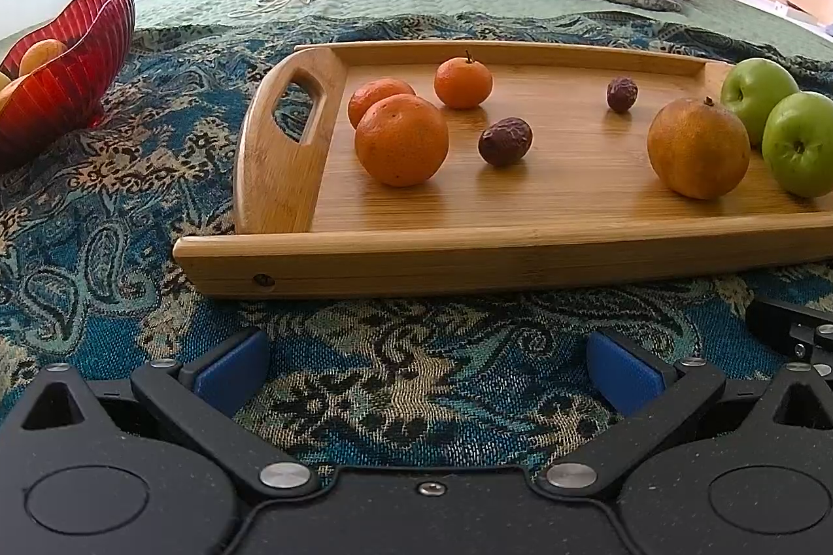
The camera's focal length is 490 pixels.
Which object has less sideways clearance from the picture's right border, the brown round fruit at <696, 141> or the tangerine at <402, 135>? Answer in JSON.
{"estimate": "the brown round fruit"}
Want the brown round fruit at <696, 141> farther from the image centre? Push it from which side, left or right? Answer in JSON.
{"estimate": "left"}
